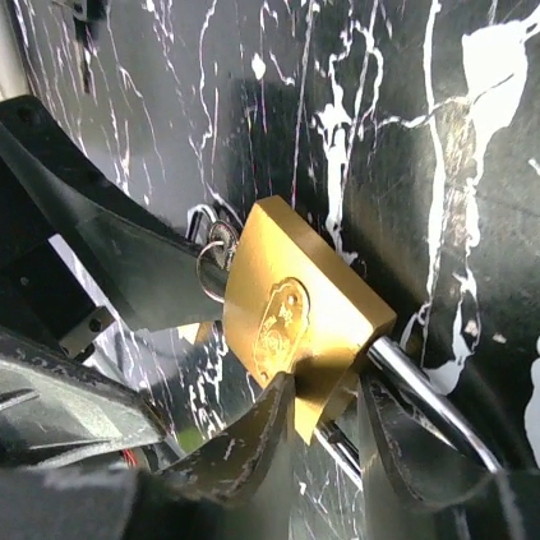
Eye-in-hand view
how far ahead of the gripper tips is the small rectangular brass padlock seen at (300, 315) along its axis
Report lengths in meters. Roughly 0.006 meters
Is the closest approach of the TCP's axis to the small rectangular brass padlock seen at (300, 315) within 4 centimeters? Yep
